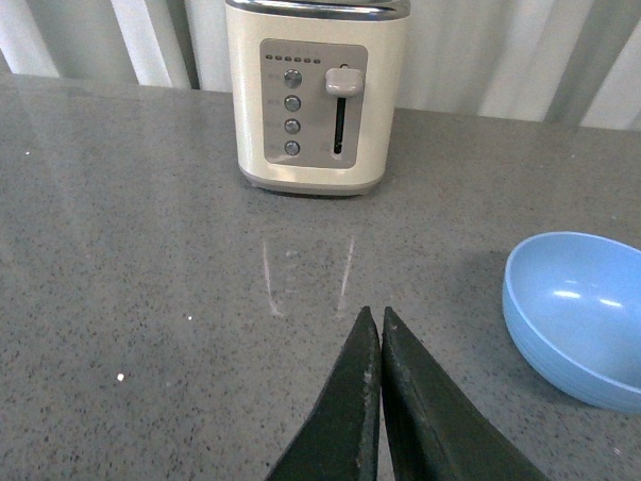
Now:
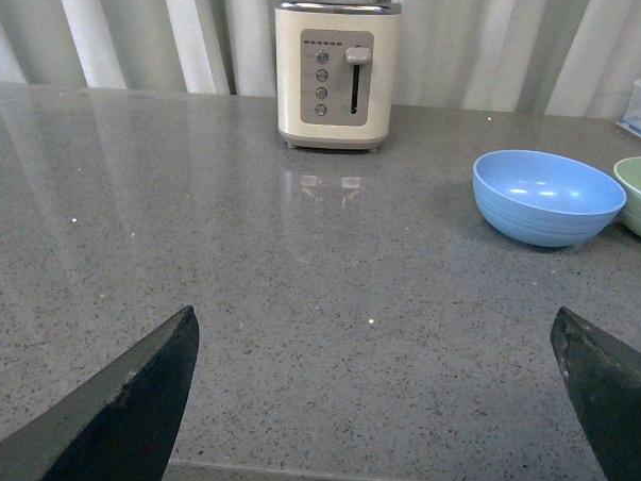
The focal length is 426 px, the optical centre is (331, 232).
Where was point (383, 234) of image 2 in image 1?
hidden
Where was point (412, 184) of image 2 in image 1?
[414, 259]
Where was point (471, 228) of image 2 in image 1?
[495, 352]
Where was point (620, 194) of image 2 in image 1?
out of view
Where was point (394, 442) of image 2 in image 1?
out of view
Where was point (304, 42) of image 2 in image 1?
[266, 57]
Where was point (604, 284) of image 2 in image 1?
out of view
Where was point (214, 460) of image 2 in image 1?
out of view
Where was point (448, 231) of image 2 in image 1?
[461, 359]
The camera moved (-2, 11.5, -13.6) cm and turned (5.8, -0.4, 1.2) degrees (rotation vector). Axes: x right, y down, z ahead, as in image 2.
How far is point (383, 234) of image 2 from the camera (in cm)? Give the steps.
Match in image 1: hidden, so can't triangulate
Estimated depth ≈ 40.5 cm
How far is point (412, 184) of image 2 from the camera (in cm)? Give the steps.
Match in image 1: (414, 259)
Lens distortion: small
Without the rotation = (414, 259) rotated by (-5.8, 0.4, -1.2) degrees = (419, 301)
Parallax in y = 301 - 184 = 117 px
Pixels from centre = 301 - 232 = 69 px
Depth = (focal length · move down - pixels from centre · move ahead) / parallax = (426 · 11.5 - 69 · (-13.6)) / 117 = (4899 - (-938.4)) / 117 = 5837.4 / 117 = 49.9 cm
